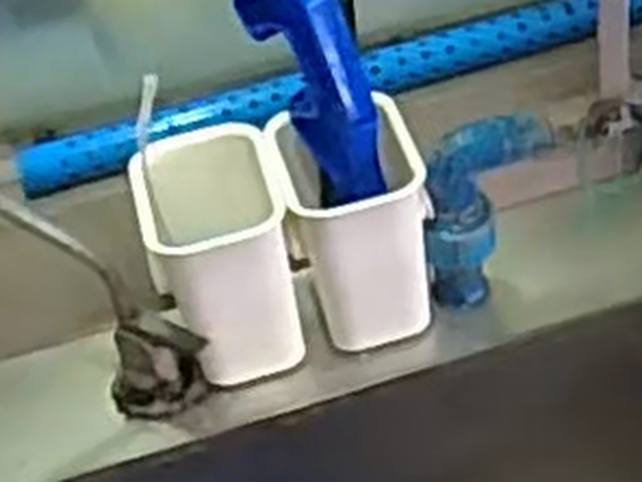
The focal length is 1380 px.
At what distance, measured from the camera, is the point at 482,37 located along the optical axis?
2.663 feet

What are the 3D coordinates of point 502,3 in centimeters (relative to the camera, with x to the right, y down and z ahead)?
(11.0, -14.4, 83.1)

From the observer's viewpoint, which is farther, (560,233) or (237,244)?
(560,233)

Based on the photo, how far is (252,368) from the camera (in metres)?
0.750

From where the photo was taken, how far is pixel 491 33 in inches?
31.93

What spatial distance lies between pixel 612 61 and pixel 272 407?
0.266 m

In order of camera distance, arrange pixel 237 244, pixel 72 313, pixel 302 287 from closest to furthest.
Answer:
pixel 237 244, pixel 302 287, pixel 72 313

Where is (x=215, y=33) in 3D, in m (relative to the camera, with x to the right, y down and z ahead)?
(-0.066, -0.131, 0.886)

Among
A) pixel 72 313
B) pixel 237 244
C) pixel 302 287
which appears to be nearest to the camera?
pixel 237 244

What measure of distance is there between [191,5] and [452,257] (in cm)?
25.4

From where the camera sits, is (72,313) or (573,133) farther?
(72,313)

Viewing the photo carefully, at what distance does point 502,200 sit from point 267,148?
0.151 meters

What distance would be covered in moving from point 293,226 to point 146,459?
152mm

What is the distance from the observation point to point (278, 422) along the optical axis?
0.761m

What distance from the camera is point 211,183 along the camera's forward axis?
0.767 m

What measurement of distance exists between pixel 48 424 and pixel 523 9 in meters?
0.365

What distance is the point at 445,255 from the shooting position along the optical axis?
746 millimetres

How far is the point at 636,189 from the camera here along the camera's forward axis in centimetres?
81.1

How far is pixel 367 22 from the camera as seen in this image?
2.669ft

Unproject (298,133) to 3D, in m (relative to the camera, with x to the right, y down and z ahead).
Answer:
(-0.012, -0.057, 0.741)

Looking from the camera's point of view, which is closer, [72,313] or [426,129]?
[426,129]

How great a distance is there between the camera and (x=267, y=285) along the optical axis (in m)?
0.721

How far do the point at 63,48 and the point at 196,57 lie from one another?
0.388ft
